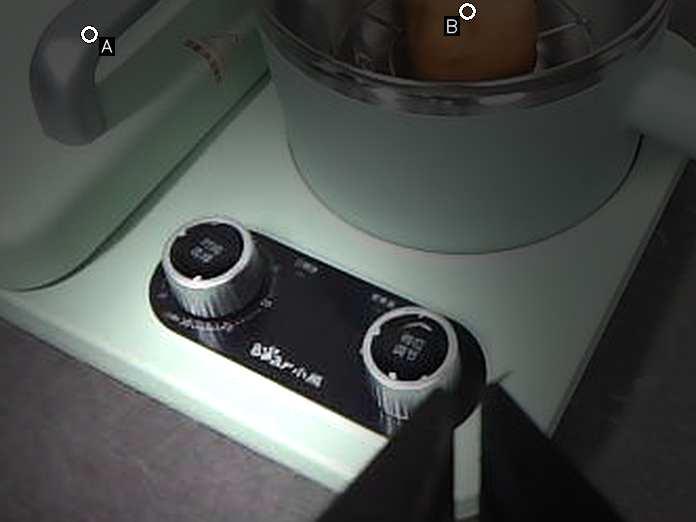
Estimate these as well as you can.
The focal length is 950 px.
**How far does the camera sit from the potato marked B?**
about 332 millimeters

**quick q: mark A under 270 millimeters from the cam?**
no

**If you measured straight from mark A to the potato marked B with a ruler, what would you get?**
about 138 millimeters

